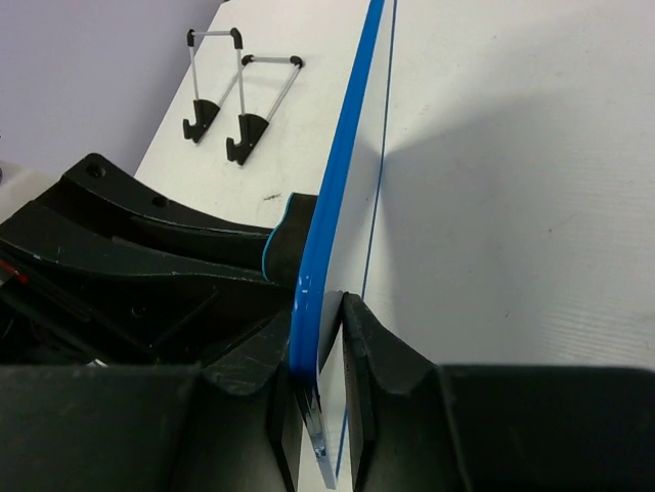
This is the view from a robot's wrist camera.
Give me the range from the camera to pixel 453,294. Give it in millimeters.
311 mm, roughly.

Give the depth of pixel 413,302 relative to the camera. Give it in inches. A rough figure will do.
Roughly 13 in.

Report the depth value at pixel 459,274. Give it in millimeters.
It's 316 mm away.

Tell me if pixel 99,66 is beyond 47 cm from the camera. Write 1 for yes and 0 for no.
1

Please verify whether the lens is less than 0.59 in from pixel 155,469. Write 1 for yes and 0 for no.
0

